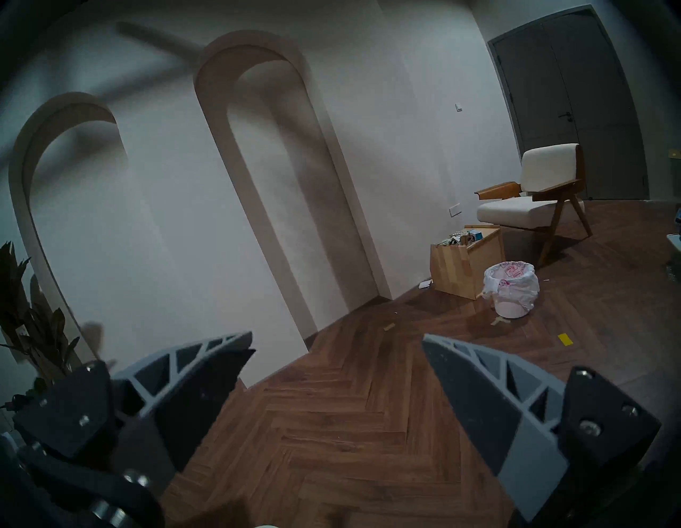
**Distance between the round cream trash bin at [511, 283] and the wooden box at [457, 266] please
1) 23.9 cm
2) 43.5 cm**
2) 43.5 cm

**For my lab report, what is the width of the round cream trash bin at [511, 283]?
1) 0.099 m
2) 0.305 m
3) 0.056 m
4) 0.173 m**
2) 0.305 m

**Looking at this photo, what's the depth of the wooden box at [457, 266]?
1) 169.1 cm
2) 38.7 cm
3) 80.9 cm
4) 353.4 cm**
1) 169.1 cm

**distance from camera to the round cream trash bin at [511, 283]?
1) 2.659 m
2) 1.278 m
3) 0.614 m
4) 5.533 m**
2) 1.278 m

